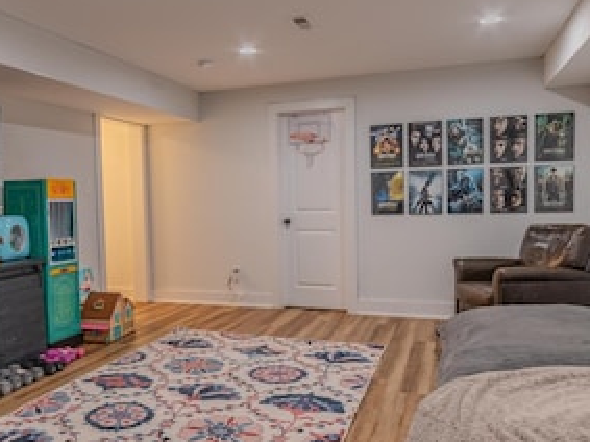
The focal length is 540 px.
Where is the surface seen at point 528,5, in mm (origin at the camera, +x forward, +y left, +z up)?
(3570, -1456, 1357)

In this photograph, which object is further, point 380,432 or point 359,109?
point 359,109

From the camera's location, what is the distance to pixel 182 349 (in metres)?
4.10

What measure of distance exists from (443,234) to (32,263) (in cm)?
364

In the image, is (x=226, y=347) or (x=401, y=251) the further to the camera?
(x=401, y=251)

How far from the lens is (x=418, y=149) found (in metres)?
5.31

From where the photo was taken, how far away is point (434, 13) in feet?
12.0

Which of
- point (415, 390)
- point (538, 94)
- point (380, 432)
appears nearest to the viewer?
point (380, 432)

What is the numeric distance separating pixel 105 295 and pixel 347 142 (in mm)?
2745

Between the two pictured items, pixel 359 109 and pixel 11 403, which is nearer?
pixel 11 403

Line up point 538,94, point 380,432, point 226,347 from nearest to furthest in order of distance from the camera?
point 380,432
point 226,347
point 538,94

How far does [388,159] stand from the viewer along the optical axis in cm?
540

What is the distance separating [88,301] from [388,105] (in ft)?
11.0

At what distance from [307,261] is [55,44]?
320cm

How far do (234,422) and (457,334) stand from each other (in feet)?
4.39

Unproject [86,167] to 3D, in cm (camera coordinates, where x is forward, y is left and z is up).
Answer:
(502, 200, 50)

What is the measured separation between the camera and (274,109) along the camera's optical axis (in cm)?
564

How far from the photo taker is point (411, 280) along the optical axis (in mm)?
5383

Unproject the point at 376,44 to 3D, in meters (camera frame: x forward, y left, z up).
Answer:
(4.32, -0.62, 1.37)

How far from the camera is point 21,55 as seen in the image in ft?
11.1

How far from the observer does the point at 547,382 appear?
2.01 meters

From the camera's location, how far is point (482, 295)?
4.06 m

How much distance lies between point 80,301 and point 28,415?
1.64 m
